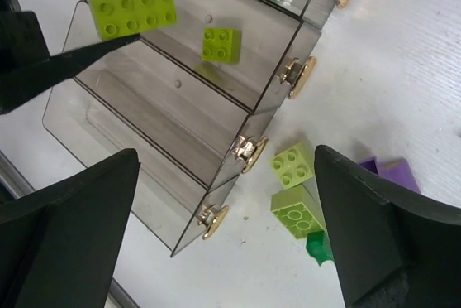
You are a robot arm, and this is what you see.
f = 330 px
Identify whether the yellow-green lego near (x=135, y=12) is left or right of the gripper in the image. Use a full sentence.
To line up with the yellow-green lego near (x=135, y=12), the gripper must shift left.
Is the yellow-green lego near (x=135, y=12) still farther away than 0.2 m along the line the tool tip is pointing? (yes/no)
No
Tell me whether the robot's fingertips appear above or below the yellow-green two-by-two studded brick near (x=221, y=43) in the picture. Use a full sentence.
In the picture, the robot's fingertips are below the yellow-green two-by-two studded brick near (x=221, y=43).
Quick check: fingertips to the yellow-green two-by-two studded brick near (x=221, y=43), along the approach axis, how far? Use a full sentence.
In the pointing direction, the distance still to close between the jaws and the yellow-green two-by-two studded brick near (x=221, y=43) is 0.164 m.
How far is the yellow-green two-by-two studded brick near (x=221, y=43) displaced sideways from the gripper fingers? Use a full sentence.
The lateral shift required before the jaws line up with the yellow-green two-by-two studded brick near (x=221, y=43) is 0.008 m to the left.
